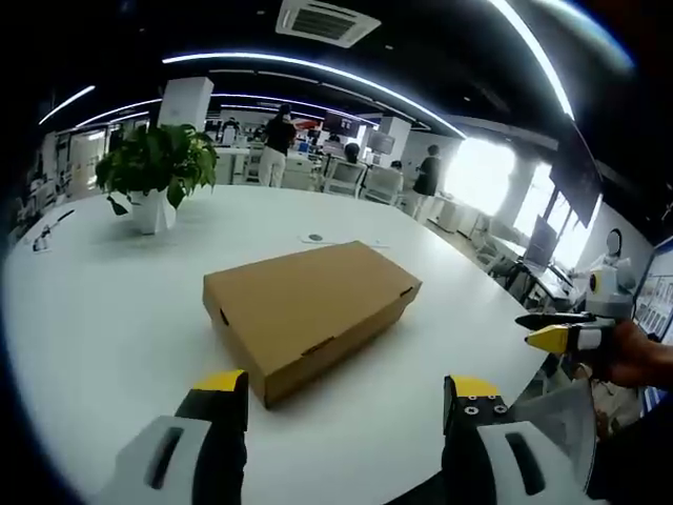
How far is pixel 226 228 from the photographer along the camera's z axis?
1.749 feet

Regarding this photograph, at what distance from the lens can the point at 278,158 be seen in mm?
2350

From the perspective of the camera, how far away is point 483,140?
3.633m

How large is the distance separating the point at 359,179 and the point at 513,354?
2.738 metres

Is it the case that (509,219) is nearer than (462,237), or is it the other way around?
(509,219)

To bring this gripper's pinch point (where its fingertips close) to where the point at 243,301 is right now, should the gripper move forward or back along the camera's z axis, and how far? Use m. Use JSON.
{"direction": "forward", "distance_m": 0.093}

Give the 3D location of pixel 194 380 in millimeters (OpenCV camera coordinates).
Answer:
(-186, 130, 199)

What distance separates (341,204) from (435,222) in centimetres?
413.9

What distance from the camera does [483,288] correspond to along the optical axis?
0.659 m

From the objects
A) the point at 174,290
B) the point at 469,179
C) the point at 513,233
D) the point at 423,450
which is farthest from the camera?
the point at 469,179

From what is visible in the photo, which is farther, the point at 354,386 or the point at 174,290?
the point at 174,290

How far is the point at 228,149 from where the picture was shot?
2550 millimetres

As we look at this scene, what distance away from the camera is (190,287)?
1.058 ft

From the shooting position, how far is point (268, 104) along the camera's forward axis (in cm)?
463.5

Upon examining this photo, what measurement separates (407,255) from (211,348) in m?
0.609

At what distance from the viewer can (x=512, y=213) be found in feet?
11.180

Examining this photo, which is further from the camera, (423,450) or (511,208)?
(511,208)

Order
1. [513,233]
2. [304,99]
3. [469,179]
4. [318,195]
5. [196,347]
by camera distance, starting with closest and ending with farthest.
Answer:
[196,347]
[318,195]
[513,233]
[469,179]
[304,99]

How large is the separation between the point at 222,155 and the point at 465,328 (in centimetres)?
322.2

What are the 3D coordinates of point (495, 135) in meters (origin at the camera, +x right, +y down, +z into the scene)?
(3.248, -3.014, 3.300)

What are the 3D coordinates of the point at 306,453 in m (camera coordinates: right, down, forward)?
(-0.043, 0.190, 0.173)

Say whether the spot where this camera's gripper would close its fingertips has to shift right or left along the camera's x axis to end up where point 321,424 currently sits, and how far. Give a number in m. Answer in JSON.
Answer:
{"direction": "left", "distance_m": 0.027}

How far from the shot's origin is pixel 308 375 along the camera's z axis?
22.8cm

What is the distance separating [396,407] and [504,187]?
194.90 inches

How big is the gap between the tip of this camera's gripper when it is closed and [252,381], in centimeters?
12.7

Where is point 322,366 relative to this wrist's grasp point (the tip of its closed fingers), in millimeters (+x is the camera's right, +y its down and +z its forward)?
(-26, 59, 119)

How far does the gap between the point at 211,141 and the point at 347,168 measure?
235.4 centimetres
